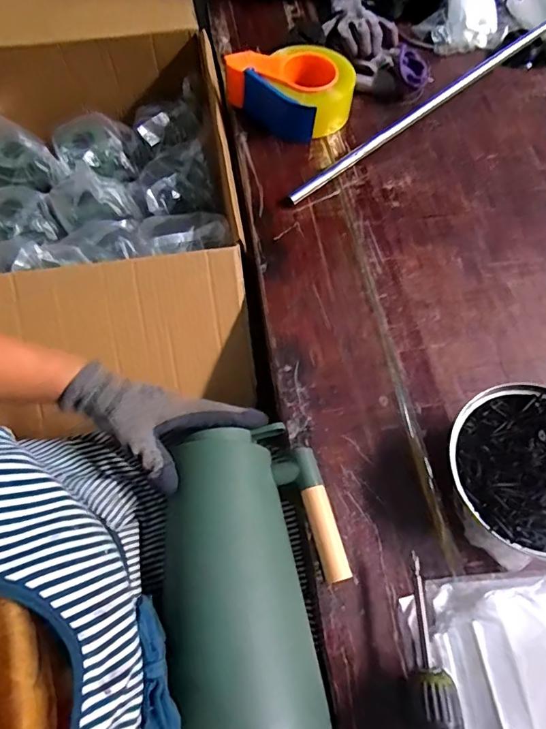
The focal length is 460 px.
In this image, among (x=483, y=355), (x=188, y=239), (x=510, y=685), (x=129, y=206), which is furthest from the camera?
(x=129, y=206)

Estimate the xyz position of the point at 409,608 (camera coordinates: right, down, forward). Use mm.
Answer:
(117, 209, 395)

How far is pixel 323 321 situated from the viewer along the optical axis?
526 mm

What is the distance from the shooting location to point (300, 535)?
46.2 centimetres

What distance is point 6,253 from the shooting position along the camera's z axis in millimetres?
666

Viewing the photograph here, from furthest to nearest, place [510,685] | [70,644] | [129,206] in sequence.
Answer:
[129,206] > [510,685] > [70,644]

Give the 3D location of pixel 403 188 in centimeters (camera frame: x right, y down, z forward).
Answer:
(17.4, -23.5, 61.4)

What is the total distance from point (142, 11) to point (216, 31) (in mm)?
198

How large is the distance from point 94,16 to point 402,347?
0.839 meters

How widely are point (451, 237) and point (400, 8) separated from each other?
46.0 centimetres

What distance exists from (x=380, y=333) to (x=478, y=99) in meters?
0.443

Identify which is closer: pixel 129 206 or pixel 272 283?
pixel 272 283

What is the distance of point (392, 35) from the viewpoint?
2.270 feet

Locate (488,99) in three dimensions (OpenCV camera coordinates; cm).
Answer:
(32.4, -39.7, 69.2)

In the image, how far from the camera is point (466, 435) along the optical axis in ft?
1.415

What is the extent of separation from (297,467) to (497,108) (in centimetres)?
62.6

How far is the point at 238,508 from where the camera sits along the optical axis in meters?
0.413

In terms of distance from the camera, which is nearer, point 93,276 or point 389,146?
point 93,276

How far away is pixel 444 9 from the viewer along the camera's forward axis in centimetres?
72.6

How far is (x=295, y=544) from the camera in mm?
460

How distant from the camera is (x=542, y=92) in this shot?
701mm

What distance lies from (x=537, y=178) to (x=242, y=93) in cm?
42.3

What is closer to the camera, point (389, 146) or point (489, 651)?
point (489, 651)
